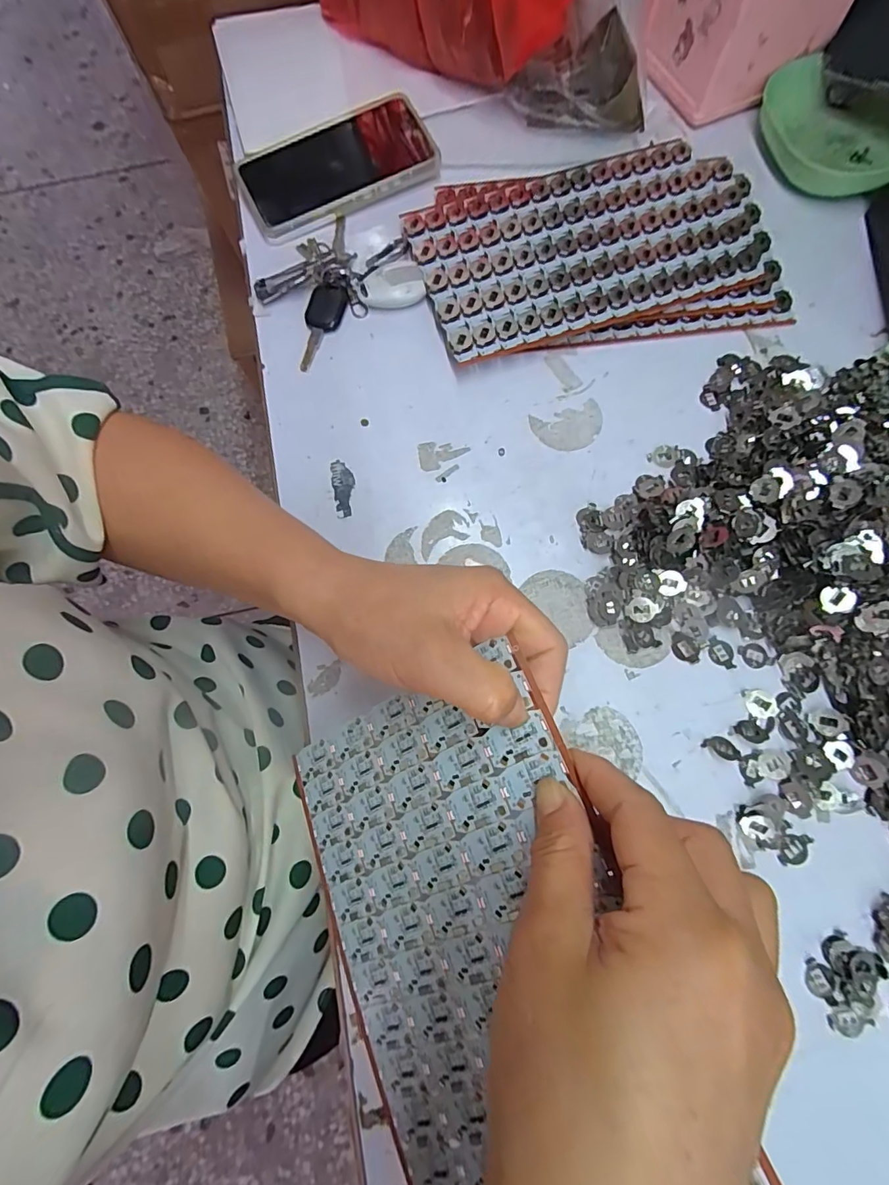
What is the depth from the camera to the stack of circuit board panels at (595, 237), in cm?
39.4
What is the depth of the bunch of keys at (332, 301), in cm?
39.6
